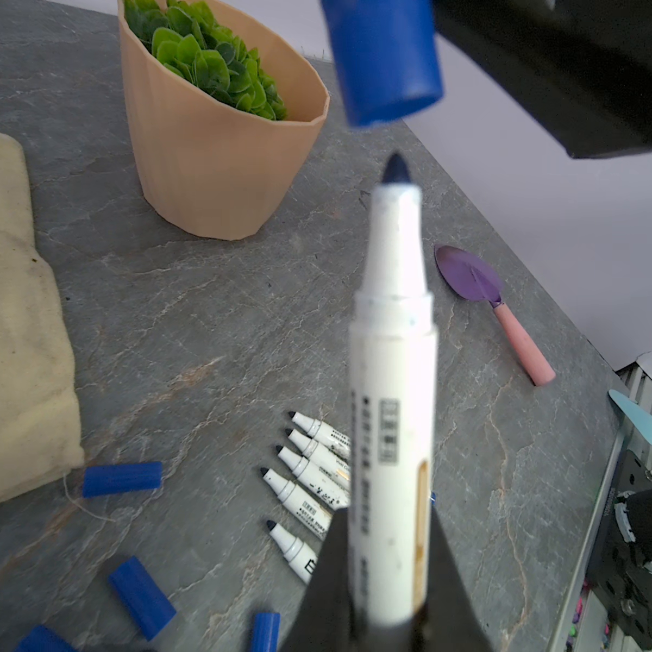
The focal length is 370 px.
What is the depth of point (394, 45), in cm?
4.4
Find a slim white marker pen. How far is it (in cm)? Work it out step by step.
Pixel: (392, 327)
Opposite edges: (351, 402), (434, 403)
Apparent size = sqrt((434 - 351)^2 + (403 - 402)^2) = 83 px
Real size ≈ 1.2 cm
Distance = focal length * real size / apparent size = 370 * 1.2 / 83 = 5.3 cm
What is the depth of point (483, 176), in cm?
63.0
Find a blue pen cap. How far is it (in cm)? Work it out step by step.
Pixel: (381, 32)
Opposite edges: (335, 65), (434, 44)
Apparent size = sqrt((434 - 335)^2 + (65 - 44)^2) = 101 px
Real size ≈ 1.2 cm
Distance = focal length * real size / apparent size = 370 * 1.2 / 101 = 4.4 cm
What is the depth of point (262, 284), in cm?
31.4
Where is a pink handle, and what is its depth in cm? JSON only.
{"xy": [533, 363], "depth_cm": 42.6}
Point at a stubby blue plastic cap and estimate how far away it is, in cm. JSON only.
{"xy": [120, 478], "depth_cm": 19.0}
